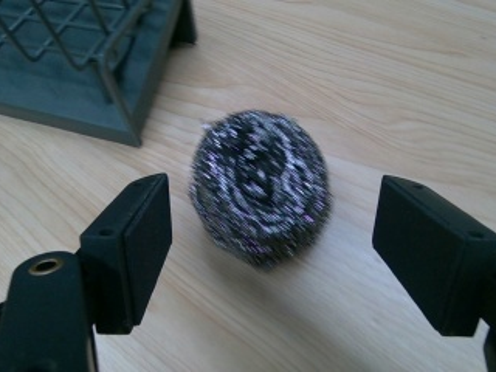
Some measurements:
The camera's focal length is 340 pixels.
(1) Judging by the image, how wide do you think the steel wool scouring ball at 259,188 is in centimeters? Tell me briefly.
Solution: roughly 5.8 cm
